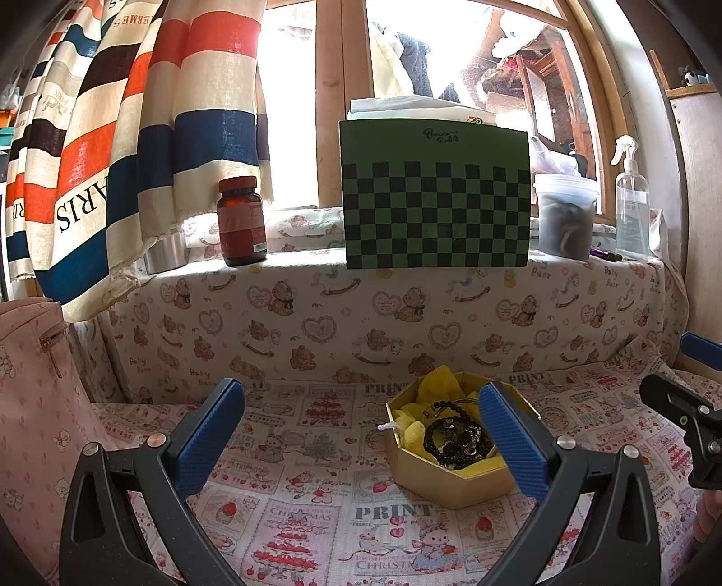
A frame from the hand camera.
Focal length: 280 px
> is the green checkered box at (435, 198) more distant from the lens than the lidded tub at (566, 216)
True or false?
false
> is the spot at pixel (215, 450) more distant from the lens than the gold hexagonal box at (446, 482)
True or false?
false
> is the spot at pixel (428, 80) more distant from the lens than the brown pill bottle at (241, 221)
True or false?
true
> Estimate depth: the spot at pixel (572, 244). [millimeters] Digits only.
266
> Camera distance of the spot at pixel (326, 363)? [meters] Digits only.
0.301
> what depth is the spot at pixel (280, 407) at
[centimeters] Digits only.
27.2
